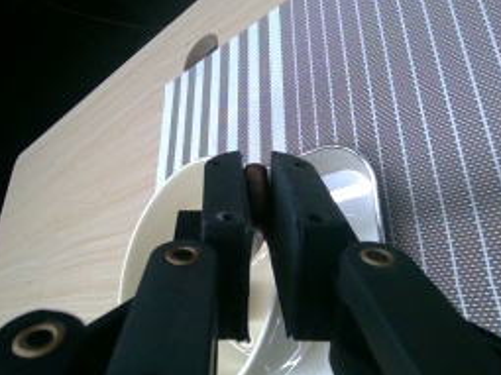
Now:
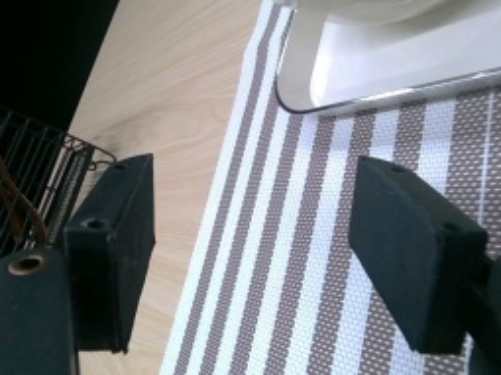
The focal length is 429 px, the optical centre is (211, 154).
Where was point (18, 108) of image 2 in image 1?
out of view
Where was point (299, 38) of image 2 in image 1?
hidden
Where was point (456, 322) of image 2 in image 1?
on the gripper
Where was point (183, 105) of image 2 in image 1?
hidden
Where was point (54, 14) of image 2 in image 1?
out of view
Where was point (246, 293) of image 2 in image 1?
out of view
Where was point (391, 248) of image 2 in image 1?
on the gripper
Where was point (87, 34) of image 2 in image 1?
out of view
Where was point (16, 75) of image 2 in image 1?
out of view
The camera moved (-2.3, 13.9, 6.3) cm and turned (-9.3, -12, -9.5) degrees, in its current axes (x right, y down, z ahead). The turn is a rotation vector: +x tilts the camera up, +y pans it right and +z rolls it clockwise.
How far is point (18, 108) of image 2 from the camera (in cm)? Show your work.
Match in image 1: out of view, so can't triangulate
Depth by eye: about 122.5 cm
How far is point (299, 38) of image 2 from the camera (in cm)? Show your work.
Match in image 1: hidden, so can't triangulate
Depth by eye: about 22.7 cm
